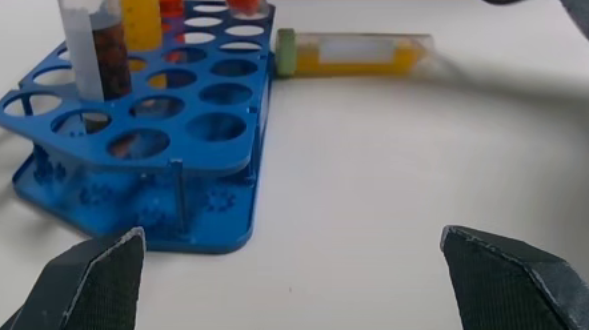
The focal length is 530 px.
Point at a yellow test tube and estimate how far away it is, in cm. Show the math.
Position in the image: (304, 52)
Edge pixels: (353, 33), (353, 75)
Apparent size = 75 − 33 = 42 px
True size ≈ 3.0 cm
Depth = focal length × true size / apparent size = 530 × 3.0 / 42 = 37.9 cm
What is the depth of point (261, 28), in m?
0.37
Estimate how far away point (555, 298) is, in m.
0.07
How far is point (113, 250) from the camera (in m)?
0.09
